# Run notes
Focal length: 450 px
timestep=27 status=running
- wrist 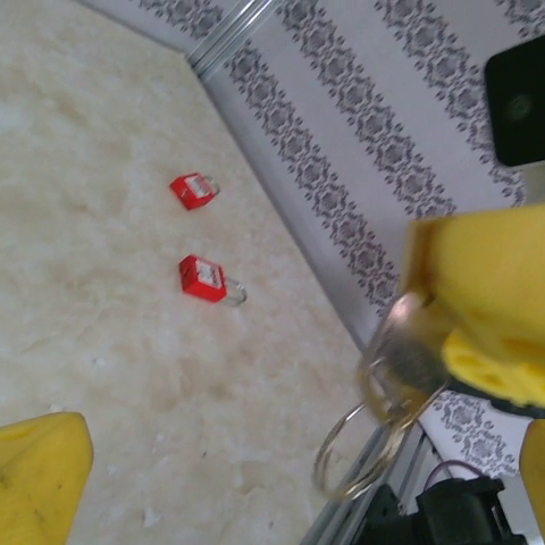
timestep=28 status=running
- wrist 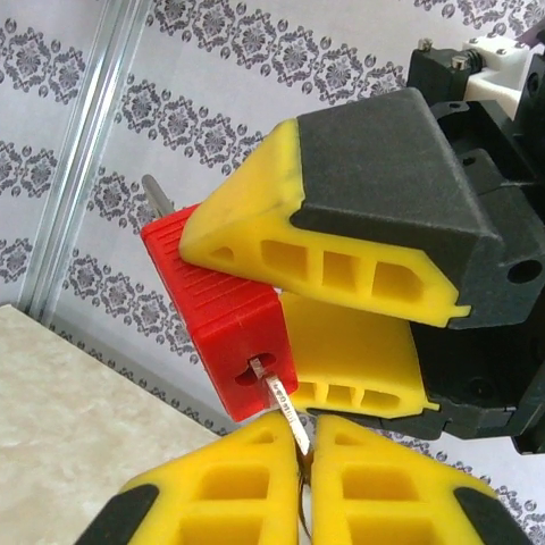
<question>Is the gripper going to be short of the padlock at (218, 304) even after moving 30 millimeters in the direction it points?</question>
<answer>No.</answer>
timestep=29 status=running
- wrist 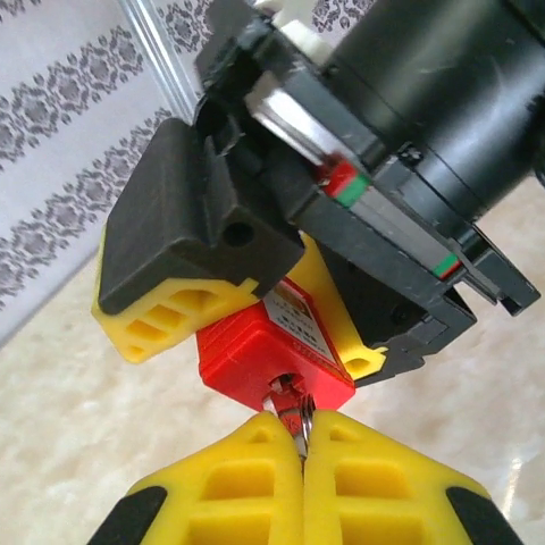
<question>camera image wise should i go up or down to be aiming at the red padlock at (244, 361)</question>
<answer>up</answer>
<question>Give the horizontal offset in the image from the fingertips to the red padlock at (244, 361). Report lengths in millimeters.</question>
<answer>left 14</answer>
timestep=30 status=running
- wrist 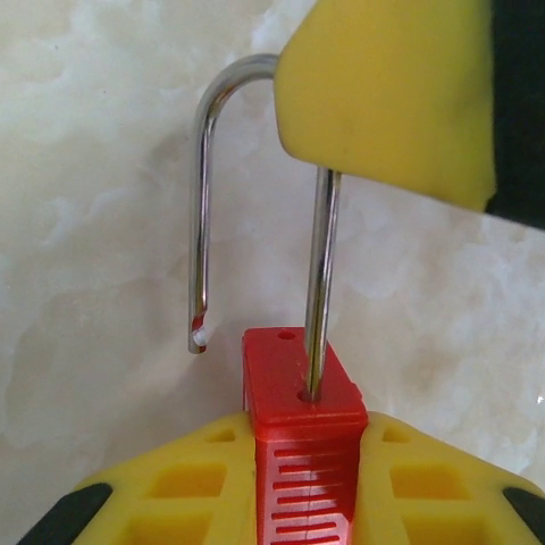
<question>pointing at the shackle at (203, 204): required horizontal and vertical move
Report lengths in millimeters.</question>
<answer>left 25, up 40</answer>
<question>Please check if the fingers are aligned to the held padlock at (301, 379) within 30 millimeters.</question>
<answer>Yes.</answer>
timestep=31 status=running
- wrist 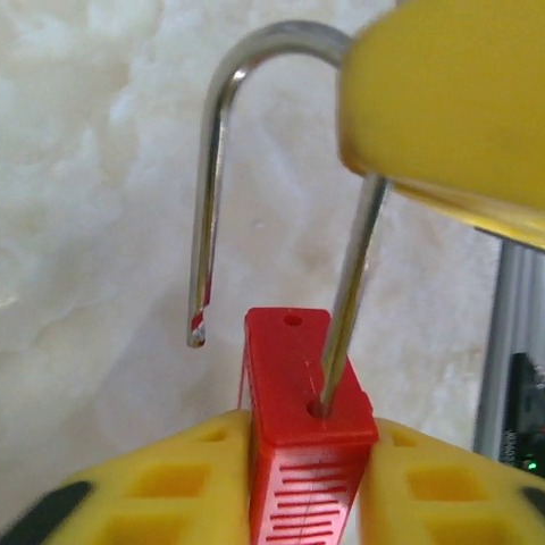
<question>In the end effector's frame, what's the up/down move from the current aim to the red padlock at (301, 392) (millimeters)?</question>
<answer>up 15</answer>
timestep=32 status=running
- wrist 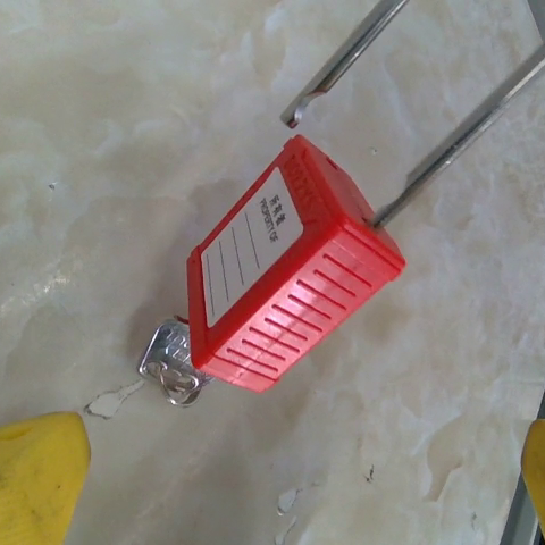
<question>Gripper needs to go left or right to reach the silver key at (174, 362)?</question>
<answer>left</answer>
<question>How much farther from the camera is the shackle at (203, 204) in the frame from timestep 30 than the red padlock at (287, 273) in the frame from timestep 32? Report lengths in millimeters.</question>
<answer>23</answer>
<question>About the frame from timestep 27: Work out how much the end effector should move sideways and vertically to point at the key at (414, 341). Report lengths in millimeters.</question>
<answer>right 26, up 12</answer>
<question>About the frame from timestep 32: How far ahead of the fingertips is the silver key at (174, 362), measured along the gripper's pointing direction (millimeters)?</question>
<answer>35</answer>
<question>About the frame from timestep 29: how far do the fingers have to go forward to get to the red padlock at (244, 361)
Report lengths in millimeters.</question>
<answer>12</answer>
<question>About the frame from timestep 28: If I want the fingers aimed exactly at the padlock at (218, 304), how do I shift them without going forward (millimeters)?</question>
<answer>left 19, up 24</answer>
